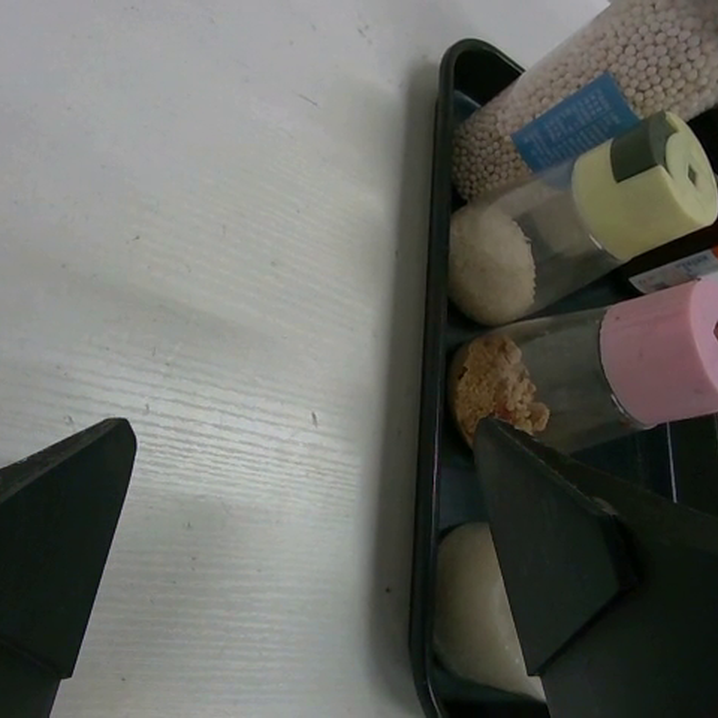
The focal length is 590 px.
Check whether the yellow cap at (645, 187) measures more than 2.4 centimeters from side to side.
yes
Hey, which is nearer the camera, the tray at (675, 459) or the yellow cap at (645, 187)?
yellow cap
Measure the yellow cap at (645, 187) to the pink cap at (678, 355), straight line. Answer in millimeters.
63
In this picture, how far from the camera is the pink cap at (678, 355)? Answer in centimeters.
19.3
